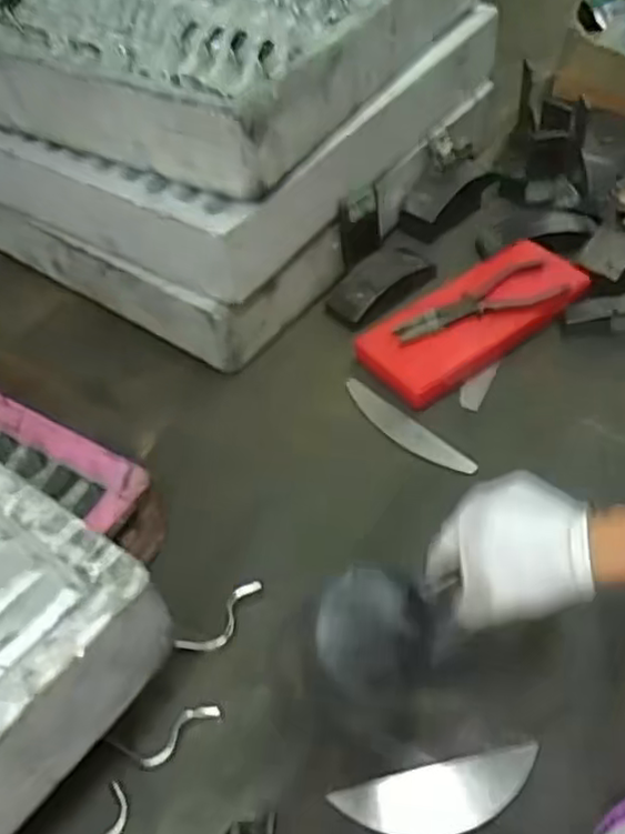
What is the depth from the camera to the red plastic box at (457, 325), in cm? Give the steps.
Edge pixels: (376, 380), (570, 261)
Physical size across the line of sight ≈ 23.6 cm
Size in pixels = sqrt((570 - 376)^2 + (380 - 261)^2) = 228 px
Focal length ≈ 740 px
Depth = focal length * physical size / size in pixels = 740 * 23.6 / 228 = 76.6 cm
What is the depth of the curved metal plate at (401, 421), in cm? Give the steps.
Edge pixels: (345, 385), (474, 475)
Physical size across the line of sight ≈ 14.8 cm
Size in pixels = sqrt((474 - 345)^2 + (475 - 385)^2) = 157 px
Depth = focal length * physical size / size in pixels = 740 * 14.8 / 157 = 69.8 cm
